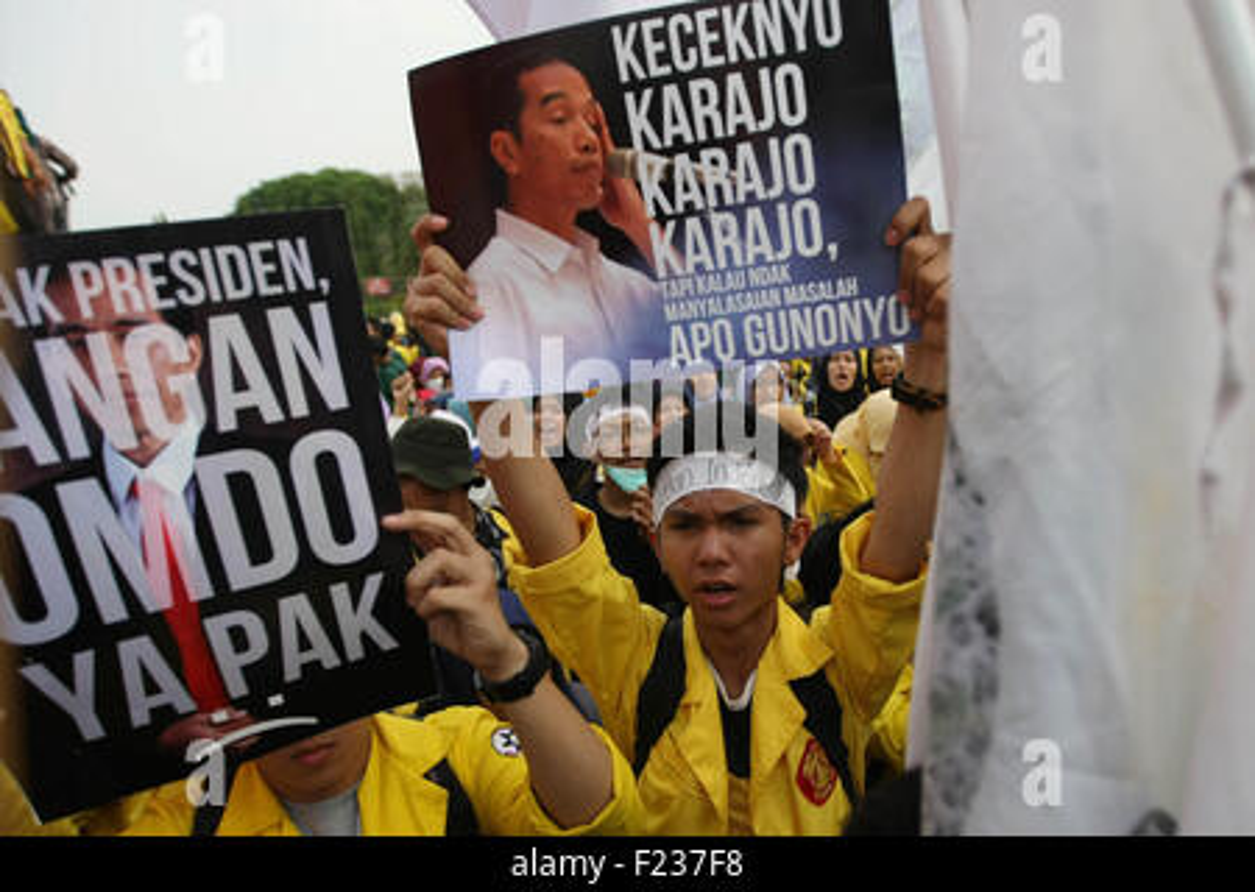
Planning a pinch grasp: is the black cap @ <433, 452> narrower than the 33 centimetres finger gap? Return JSON.
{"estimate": true}
Would you say the man with white headband @ <734, 634> is wider than 130 centimetres? Return JSON.
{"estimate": false}
I'd like the real length of the white headband @ <723, 480>, please. Answer in centimetres. Return JSON.
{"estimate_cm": 17}
